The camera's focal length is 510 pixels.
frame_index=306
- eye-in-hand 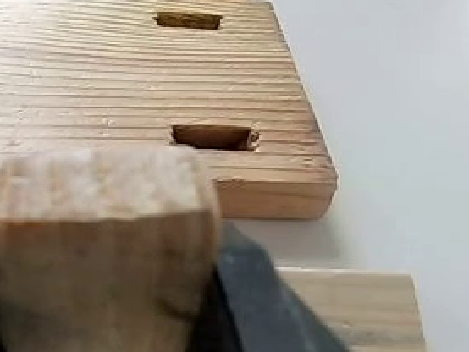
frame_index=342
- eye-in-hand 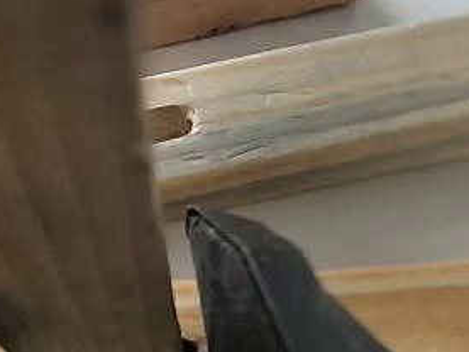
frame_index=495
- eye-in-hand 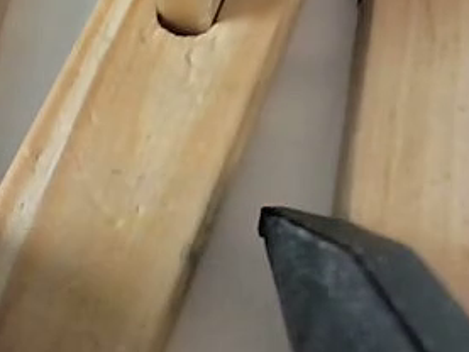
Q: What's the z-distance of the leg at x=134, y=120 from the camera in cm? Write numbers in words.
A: Ten centimetres
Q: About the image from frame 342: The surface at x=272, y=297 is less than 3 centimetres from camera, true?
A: No
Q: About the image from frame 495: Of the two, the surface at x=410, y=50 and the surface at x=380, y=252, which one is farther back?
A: The surface at x=410, y=50
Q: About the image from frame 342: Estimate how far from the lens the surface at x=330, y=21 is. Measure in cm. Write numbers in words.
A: Twenty centimetres
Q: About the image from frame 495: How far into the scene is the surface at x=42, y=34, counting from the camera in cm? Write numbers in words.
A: Twelve centimetres
